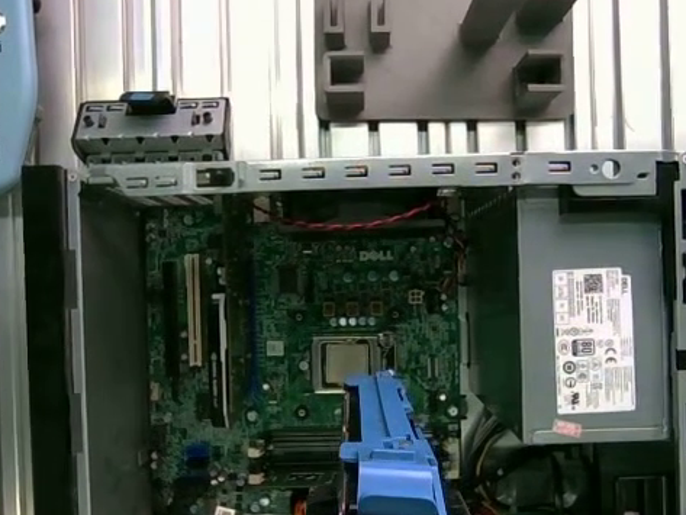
How far away does the motherboard at [337, 319] sit from the point where this was shot? No need to be exact.
~17in
does the blue carrier at [390, 473] sit closer to the lens than the grey power-supply box at [591, 334] does
yes
Quick one: depth of the surface at [151, 412]? No need to be exact.
~17in
Let me know whether the surface at [245, 508] is farther from the camera than 12in.
yes
the surface at [248, 382] vs the surface at [403, 425], which is further away
the surface at [248, 382]
Give the depth of the surface at [68, 106] relative to the camera. No need to be exact.
~19in
Guess how far the surface at [376, 443] is from the lens. No need to be exact.
~6in
